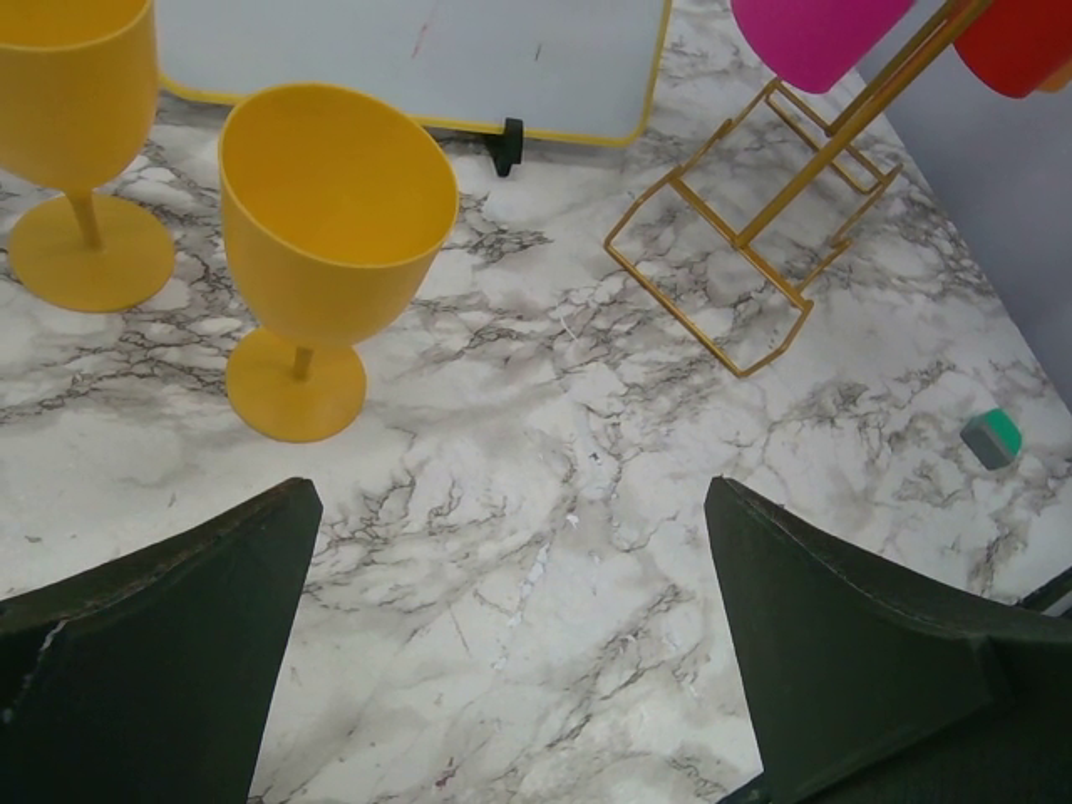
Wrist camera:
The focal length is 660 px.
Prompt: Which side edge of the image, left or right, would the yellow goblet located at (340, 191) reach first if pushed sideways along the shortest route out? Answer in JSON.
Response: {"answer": "left"}

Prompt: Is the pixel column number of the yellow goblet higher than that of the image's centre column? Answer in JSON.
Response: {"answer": "no"}

